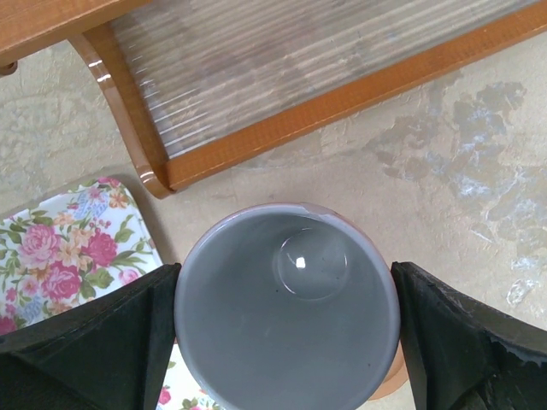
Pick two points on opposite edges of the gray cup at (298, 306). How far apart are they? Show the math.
Physical span ≈ 7.3 cm
Opposite edges: (175, 306), (397, 306)
Apparent span = 397 − 175 = 222 px
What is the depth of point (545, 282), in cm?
28.0
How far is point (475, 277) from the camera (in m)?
0.28
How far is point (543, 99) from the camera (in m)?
0.28
